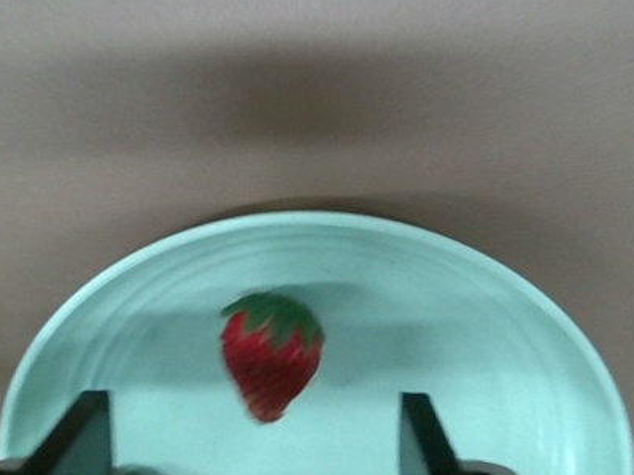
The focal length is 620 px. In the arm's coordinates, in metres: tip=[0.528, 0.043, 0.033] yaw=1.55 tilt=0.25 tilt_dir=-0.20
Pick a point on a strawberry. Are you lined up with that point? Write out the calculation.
Strawberry: at (274, 339)
Where the gripper would land: (261, 375)
Gap right in the picture: about 0.004 m
Gap up in the picture: about 0.010 m
Picture right, in the arm's axes = (cos(yaw), sin(yaw)) = (cos(1.55), sin(1.55)) = (0.021, 1.000)
Picture up, in the arm's axes = (-sin(yaw), cos(yaw)) = (-1.000, 0.021)
Move = gap right * picture right + gap up * picture up = 0.004 * (0.021, 1.000) + 0.010 * (-1.000, 0.021) = (-0.010, 0.004) m
Target = tip + move = (0.528, 0.043) + (-0.010, 0.004) = (0.518, 0.047) m
Distance to move = sqrt((-0.010)^2 + 0.004^2) = 0.011 m
Lined up (within 0.02 m)? 0.011 < 0.02, so yes
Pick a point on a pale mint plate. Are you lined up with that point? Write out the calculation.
Pale mint plate: at (425, 315)
Where the gripper would land: (261, 375)
Gap right in the picture: about 0.050 m
Gap up in the picture: about 0.009 m
Picture right, in the arm's axes = (cos(yaw), sin(yaw)) = (cos(1.55), sin(1.55)) = (0.021, 1.000)
Picture up, in the arm's axes = (-sin(yaw), cos(yaw)) = (-1.000, 0.021)
Move = gap right * picture right + gap up * picture up = 0.050 * (0.021, 1.000) + 0.009 * (-1.000, 0.021) = (-0.008, 0.050) m
Target = tip + move = (0.528, 0.043) + (-0.008, 0.050) = (0.520, 0.093) m
Distance to move = sqrt((-0.008)^2 + 0.050^2) = 0.051 m
Lined up (within 0.02 m)? 0.051 >= 0.02, so no
